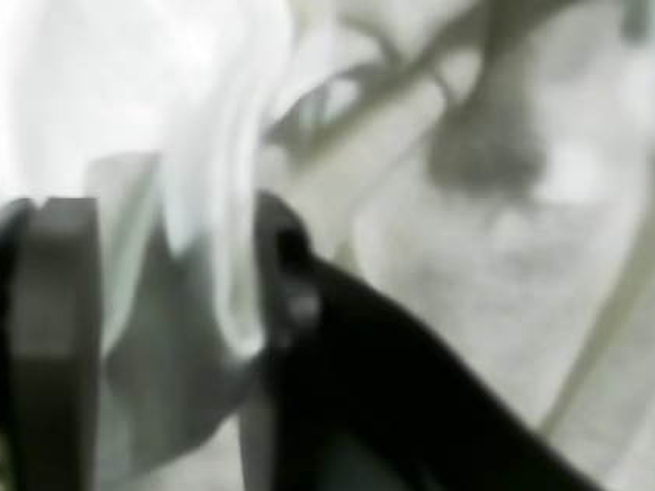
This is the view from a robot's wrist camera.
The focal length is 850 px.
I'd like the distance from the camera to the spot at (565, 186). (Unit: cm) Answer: Approximately 13.9 centimeters
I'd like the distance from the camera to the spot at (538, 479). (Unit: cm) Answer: Approximately 7.0 centimeters
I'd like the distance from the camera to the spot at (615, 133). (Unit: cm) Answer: Approximately 14.0 centimeters
